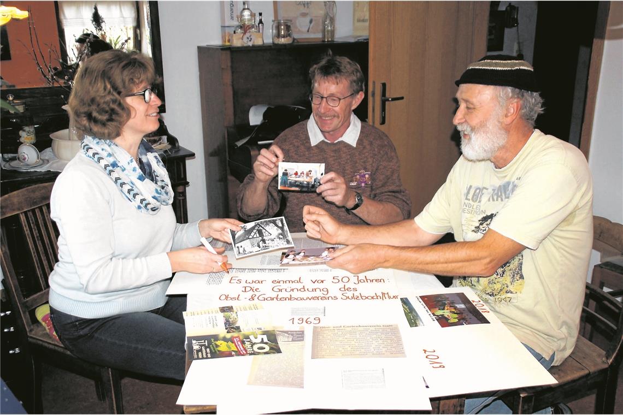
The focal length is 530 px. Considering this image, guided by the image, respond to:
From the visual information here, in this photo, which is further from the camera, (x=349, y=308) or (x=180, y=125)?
(x=180, y=125)

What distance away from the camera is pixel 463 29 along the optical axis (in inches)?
156

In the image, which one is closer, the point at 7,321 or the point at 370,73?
the point at 7,321

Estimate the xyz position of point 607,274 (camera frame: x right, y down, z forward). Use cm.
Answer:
(159, 36, 286)

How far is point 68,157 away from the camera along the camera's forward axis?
9.15 ft

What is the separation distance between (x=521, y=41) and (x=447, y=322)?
454 centimetres

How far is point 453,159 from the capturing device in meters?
4.20

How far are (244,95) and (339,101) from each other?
3.94ft

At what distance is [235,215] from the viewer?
3.61 meters

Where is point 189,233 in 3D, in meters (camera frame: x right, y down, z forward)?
(-0.49, 0.10, 2.14)

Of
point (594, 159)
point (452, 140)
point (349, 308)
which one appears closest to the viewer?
point (349, 308)

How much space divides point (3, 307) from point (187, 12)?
208 cm

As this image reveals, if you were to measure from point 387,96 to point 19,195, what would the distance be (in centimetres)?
231

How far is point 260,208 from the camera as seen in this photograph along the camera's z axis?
2.48 m

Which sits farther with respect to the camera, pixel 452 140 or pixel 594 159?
pixel 452 140

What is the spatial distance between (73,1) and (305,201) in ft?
6.05

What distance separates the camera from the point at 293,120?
3373 mm

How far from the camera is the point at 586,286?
2020 millimetres

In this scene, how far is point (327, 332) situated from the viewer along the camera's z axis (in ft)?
4.61

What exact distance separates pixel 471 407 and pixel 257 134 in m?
2.08

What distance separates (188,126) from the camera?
3.68 meters

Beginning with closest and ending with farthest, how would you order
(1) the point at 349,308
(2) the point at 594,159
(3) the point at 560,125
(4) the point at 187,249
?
(1) the point at 349,308, (4) the point at 187,249, (2) the point at 594,159, (3) the point at 560,125

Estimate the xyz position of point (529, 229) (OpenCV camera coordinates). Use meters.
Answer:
(0.65, 0.06, 1.59)
